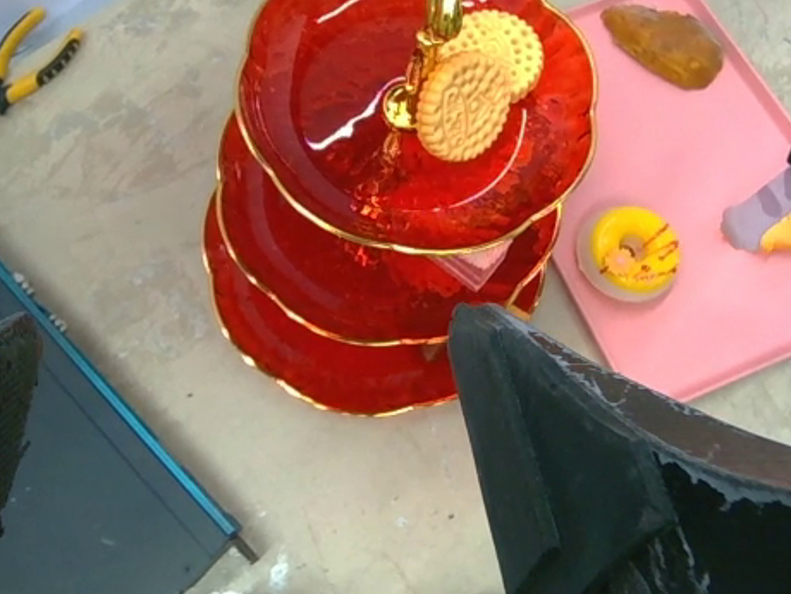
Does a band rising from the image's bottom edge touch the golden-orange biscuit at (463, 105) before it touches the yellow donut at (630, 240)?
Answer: No.
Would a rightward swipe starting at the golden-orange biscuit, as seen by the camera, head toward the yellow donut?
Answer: Yes.
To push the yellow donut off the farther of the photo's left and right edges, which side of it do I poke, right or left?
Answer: Right.
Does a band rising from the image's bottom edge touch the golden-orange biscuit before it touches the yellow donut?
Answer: No.
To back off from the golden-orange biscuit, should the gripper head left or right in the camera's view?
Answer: Left.
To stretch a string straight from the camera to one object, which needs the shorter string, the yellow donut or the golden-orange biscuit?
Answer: The golden-orange biscuit.
